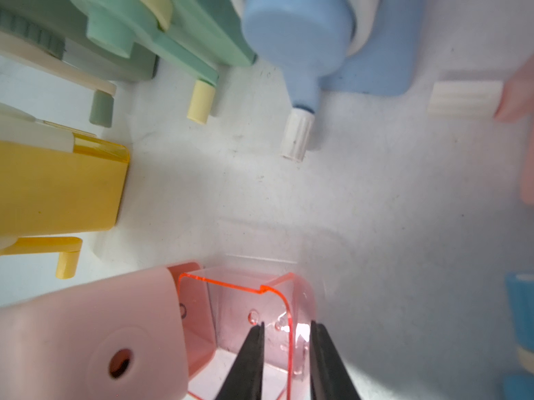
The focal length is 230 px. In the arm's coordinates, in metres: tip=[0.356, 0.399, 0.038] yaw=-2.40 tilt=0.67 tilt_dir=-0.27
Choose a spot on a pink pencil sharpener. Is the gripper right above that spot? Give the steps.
Pink pencil sharpener: pixel (73, 338)
Spot straight below the gripper: (304, 320)
Error right in the image ≈ -0.049 m
Error up in the image ≈ 0.011 m (measured parallel to the ground, though from here the point appears below the landing spot)
Image right, in the arm's axes = (cos(yaw), sin(yaw)) = (cos(-2.40), sin(-2.40)) = (-0.737, -0.675)
Image up, in the arm's axes = (-sin(yaw), cos(yaw)) = (0.675, -0.737)
Move = error right * image right + error up * image up = -0.049 * (-0.737, -0.675) + 0.011 * (0.675, -0.737) = (0.044, 0.025) m
Goal = tip + move = (0.356, 0.399) + (0.044, 0.025) = (0.400, 0.424) m
Distance to move = sqrt(0.044^2 + 0.025^2) = 0.051 m
Lined up (within 0.02 m)? 0.051 >= 0.02, so no
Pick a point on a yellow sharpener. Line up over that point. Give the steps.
Yellow sharpener: pixel (37, 185)
Spot straight below the gripper: (304, 320)
Error right in the image ≈ -0.139 m
Error up in the image ≈ 0.063 m
Image right, in the arm's axes = (cos(yaw), sin(yaw)) = (cos(-2.40), sin(-2.40)) = (-0.737, -0.675)
Image up, in the arm's axes = (-sin(yaw), cos(yaw)) = (0.675, -0.737)
Move = error right * image right + error up * image up = -0.139 * (-0.737, -0.675) + 0.063 * (0.675, -0.737) = (0.145, 0.047) m
Goal = tip + move = (0.356, 0.399) + (0.145, 0.047) = (0.501, 0.446) m
Distance to move = sqrt(0.145^2 + 0.047^2) = 0.152 m
Lined up to begin with (within 0.02 m)? 0.152 >= 0.02, so no
